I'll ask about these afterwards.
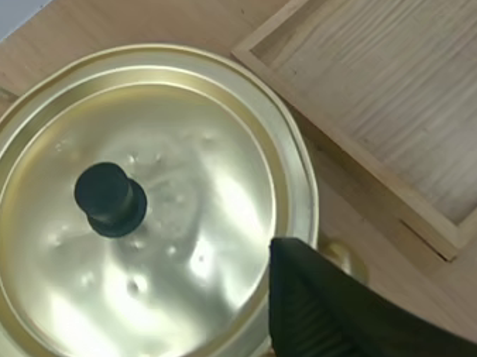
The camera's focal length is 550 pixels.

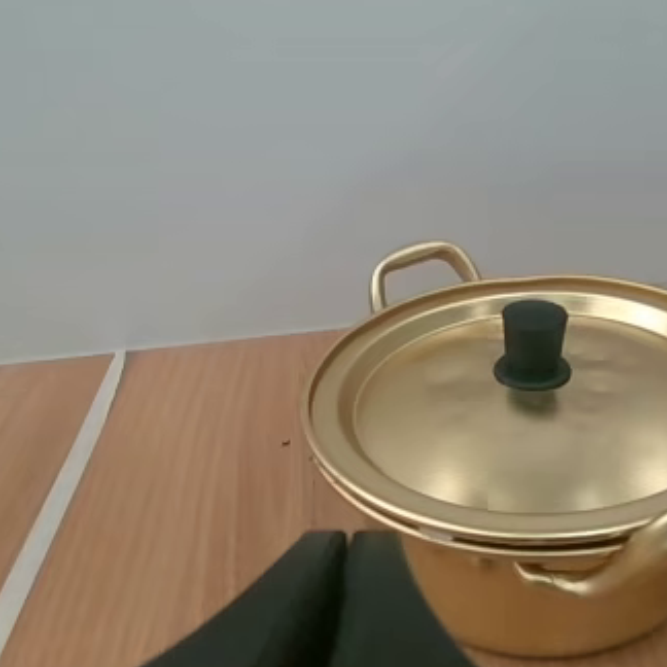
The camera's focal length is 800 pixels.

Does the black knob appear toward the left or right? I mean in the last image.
Right.
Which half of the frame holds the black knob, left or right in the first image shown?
Left.
